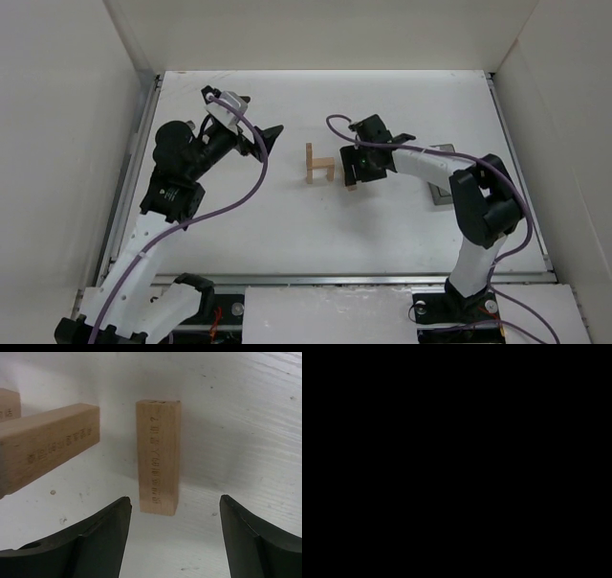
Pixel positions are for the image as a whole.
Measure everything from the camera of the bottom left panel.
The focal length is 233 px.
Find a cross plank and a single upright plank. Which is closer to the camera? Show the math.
Cross plank: pixel (44, 442), depth ≈ 10.6 cm
Single upright plank: pixel (159, 458), depth ≈ 14.1 cm
Compare the depths: 10.6 < 14.1
Answer: cross plank
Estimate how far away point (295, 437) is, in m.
0.135
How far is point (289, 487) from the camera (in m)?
0.149
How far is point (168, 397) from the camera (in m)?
0.139
